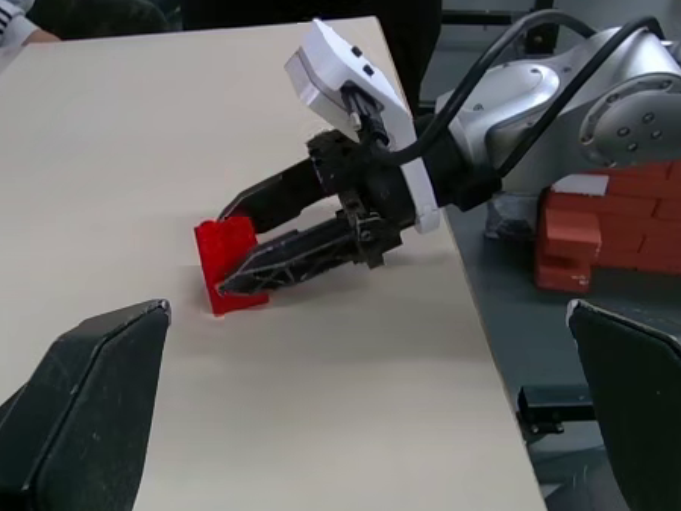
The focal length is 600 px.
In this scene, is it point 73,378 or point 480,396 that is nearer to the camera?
point 73,378

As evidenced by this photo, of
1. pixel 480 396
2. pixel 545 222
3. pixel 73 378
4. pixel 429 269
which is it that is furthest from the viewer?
pixel 545 222

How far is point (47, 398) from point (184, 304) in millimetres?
259

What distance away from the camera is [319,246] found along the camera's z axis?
29.7cm

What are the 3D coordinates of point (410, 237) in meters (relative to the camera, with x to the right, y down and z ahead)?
(0.041, -0.010, 0.359)

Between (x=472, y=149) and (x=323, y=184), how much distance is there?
2.94 inches

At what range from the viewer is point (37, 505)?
0.058m

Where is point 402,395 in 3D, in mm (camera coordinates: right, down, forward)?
(28, 64, 271)

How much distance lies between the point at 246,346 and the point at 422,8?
0.769 meters

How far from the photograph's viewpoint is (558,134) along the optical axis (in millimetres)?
289

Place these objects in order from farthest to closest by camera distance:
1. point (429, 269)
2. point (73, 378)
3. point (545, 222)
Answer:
point (545, 222) > point (429, 269) > point (73, 378)

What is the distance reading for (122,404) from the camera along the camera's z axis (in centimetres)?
7.9

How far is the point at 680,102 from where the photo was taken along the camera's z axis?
0.910 ft

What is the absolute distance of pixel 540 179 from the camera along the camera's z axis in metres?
0.306

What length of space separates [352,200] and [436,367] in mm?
89

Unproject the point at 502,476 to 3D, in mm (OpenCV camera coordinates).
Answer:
(66, 90, 238)

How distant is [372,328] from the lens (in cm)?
30.4

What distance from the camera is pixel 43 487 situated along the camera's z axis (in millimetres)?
58

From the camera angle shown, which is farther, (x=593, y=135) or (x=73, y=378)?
(x=593, y=135)

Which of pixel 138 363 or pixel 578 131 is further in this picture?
pixel 578 131

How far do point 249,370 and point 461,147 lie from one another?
150 mm

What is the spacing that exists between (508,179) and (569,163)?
2.9 centimetres

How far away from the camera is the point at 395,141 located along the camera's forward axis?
28.4cm
